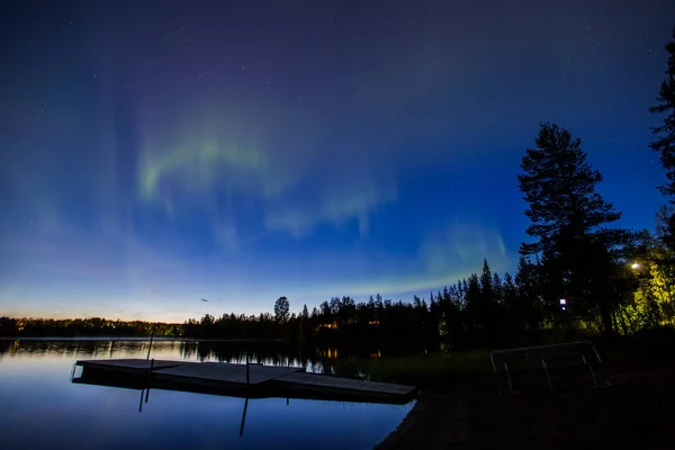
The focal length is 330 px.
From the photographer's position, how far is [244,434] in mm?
15242

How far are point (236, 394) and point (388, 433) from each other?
1424 cm

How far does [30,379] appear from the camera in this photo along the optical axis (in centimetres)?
3180

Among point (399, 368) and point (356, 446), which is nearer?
point (356, 446)

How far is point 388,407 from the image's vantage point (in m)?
17.7

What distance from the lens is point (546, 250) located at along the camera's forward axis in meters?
24.1

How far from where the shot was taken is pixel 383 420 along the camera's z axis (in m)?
15.8

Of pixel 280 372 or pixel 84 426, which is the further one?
pixel 280 372

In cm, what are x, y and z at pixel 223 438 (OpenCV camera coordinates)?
(-509, 950, 1491)

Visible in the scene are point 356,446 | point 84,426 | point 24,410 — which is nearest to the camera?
point 356,446

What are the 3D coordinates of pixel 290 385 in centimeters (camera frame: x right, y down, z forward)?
(-334, 1146, 2391)

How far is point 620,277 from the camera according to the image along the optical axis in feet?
71.8

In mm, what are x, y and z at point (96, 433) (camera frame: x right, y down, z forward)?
(-11520, 9963, 15969)

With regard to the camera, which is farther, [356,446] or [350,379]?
[350,379]

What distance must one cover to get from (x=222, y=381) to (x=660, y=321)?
35.2m

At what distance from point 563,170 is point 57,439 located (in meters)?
33.4

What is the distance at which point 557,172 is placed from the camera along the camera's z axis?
24.6 m

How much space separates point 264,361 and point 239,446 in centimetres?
3868

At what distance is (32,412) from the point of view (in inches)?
787

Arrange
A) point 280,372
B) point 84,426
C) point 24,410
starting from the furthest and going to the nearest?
point 280,372, point 24,410, point 84,426

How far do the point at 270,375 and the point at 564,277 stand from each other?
23040 millimetres

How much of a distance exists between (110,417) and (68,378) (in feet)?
66.2

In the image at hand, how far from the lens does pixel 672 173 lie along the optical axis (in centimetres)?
1862
